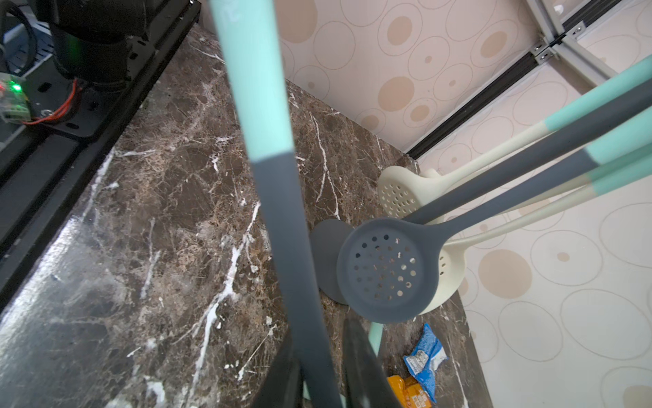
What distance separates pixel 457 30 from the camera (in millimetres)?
546

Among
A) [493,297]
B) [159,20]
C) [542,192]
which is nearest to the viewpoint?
[542,192]

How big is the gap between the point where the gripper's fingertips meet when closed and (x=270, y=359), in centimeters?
21.8

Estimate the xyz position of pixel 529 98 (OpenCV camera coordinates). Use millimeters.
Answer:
(529, -250, 587)

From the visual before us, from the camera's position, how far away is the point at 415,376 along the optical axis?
338 mm

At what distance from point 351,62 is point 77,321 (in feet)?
2.160

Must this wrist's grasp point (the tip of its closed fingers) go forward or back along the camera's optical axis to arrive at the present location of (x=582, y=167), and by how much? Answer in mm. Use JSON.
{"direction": "forward", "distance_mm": 57}

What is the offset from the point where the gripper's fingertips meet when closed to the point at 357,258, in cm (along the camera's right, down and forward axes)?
(3.4, 0.5, 15.1)

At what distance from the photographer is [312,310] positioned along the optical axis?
0.070 metres

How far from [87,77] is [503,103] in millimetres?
873

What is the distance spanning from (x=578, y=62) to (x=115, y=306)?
891mm

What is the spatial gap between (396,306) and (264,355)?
16.0 centimetres

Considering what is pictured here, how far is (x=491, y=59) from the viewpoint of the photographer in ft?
1.976

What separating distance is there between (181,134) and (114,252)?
0.561 feet

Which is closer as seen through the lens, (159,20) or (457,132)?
(159,20)

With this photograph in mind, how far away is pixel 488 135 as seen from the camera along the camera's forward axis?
2.135 feet

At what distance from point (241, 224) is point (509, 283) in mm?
595

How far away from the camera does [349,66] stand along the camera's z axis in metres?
0.605

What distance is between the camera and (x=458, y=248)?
0.260m

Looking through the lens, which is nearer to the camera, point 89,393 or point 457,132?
point 89,393

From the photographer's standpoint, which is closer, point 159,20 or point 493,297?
point 159,20

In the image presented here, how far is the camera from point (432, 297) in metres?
0.230

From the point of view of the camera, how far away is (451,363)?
1.430 ft

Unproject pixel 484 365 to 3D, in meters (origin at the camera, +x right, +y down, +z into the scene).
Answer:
(0.359, 0.343, 0.513)

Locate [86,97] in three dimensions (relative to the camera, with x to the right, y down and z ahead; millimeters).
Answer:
(-282, -115, 268)

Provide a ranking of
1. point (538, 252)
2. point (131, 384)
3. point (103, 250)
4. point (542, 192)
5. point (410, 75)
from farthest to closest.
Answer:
1. point (410, 75)
2. point (538, 252)
3. point (103, 250)
4. point (131, 384)
5. point (542, 192)

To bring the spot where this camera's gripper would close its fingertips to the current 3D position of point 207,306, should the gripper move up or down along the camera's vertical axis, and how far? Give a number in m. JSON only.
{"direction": "down", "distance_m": 0.057}
